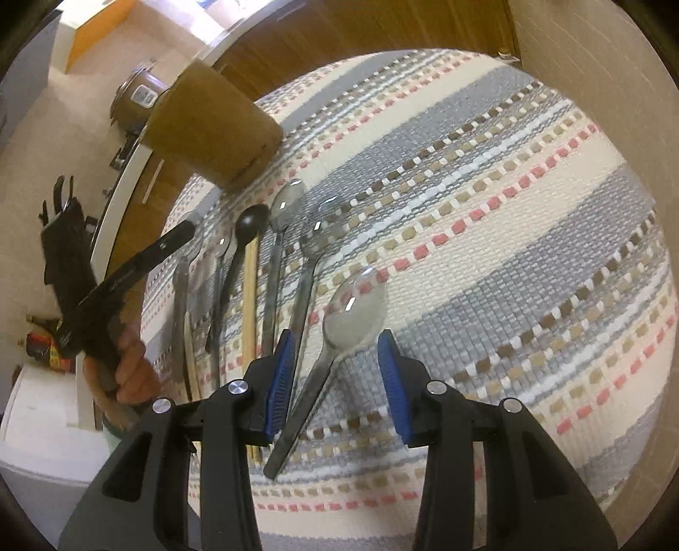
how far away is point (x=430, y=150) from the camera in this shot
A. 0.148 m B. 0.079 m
A

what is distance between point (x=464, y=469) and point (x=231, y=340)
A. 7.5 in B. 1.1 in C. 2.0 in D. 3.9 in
A

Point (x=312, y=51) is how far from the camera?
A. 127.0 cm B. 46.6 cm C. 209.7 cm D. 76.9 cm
D

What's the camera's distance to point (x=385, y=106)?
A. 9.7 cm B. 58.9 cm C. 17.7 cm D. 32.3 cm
C

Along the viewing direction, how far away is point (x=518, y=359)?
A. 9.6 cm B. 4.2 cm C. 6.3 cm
A

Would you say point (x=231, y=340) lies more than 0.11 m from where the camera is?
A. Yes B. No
A

